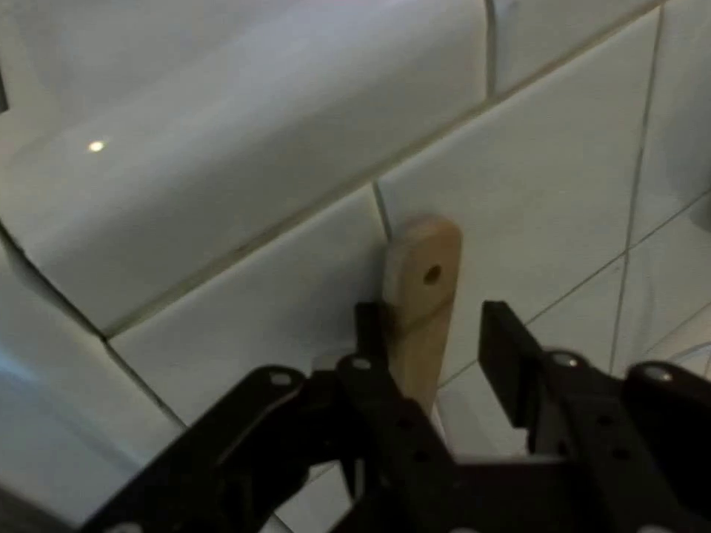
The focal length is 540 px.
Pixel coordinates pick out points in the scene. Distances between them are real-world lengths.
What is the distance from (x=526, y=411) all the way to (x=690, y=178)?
0.176 m

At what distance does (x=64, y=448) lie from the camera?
0.479 feet

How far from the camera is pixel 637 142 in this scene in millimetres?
212

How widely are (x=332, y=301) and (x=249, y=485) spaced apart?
0.253 ft

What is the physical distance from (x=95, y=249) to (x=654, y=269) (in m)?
0.264

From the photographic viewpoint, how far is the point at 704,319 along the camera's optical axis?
361 millimetres

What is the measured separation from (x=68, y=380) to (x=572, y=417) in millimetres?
114

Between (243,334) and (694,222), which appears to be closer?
(243,334)

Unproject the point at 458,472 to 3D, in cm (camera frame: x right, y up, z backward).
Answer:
(1.6, -3.2, -8.4)

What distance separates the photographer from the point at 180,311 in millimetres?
140

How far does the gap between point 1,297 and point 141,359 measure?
0.039 metres

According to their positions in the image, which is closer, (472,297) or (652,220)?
(472,297)

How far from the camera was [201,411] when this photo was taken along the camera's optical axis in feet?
0.537

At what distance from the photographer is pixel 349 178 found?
5.79 inches

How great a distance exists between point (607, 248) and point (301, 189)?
0.164 meters

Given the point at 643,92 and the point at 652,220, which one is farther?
the point at 652,220

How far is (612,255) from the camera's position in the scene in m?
0.249

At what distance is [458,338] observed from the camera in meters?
0.217

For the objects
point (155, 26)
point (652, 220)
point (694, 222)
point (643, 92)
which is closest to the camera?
point (155, 26)

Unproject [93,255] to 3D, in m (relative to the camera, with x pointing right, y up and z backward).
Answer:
(-0.058, 0.003, -0.119)

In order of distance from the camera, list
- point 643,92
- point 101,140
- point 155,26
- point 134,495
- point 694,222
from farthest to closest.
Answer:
1. point 694,222
2. point 643,92
3. point 155,26
4. point 101,140
5. point 134,495

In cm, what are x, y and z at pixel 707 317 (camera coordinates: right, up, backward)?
(22.9, -3.4, -36.2)

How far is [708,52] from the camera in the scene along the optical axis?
20.5cm
